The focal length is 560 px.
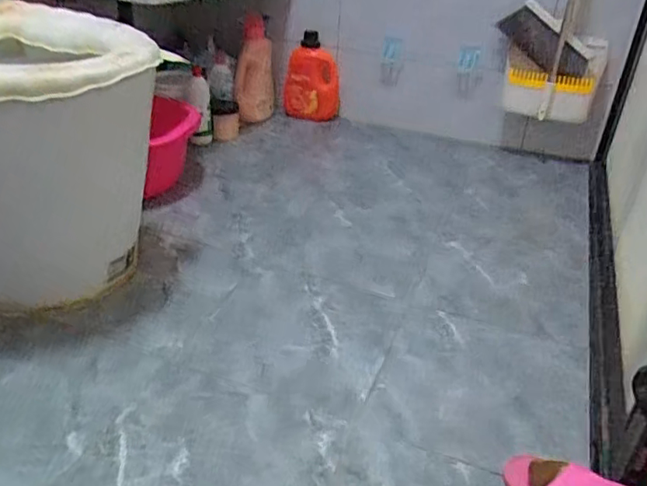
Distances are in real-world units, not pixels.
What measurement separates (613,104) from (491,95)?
0.572 meters

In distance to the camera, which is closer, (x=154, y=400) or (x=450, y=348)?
(x=154, y=400)

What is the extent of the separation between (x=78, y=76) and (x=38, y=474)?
48.0 centimetres

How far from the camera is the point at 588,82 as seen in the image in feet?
4.856

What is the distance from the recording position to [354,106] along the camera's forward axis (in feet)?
5.503

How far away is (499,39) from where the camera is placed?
4.768 feet

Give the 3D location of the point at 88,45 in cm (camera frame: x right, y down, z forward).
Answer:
(-36.0, -30.2, 85.6)

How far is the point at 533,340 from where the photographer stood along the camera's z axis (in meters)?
0.925

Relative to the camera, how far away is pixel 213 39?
1507mm

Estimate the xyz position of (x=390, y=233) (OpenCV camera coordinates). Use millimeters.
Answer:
(143, -20, 1199)

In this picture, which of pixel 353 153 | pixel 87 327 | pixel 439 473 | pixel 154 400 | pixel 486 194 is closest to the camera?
pixel 439 473

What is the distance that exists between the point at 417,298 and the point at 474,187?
49.5 cm

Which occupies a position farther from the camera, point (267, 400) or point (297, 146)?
point (297, 146)

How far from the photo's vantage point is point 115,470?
0.682 metres

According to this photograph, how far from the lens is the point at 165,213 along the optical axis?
1.163 metres

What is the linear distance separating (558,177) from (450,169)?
0.914 feet

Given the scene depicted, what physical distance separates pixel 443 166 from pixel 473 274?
48.4 centimetres

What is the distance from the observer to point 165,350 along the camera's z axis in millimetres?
861

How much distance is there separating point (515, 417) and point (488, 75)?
1003 millimetres

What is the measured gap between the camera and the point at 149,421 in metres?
0.750

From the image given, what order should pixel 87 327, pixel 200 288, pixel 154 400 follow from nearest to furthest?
1. pixel 154 400
2. pixel 87 327
3. pixel 200 288

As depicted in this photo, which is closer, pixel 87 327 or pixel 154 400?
pixel 154 400

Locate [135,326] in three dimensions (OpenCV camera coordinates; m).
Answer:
(-0.301, 0.133, 0.897)
